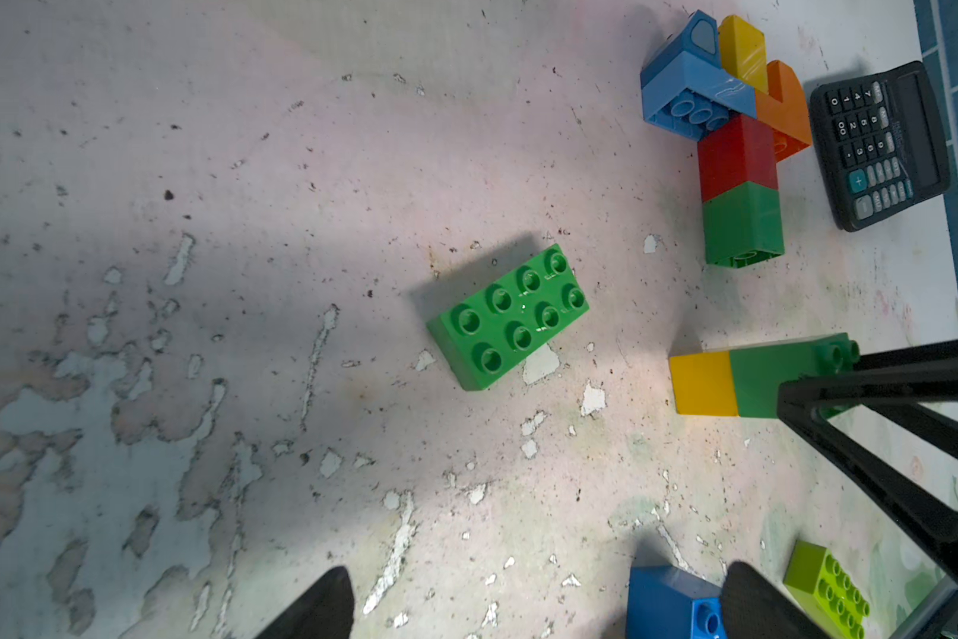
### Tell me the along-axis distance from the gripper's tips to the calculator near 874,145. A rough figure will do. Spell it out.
thirty-three centimetres

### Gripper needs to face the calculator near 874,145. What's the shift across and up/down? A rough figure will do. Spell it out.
right: thirty centimetres, then up: eight centimetres

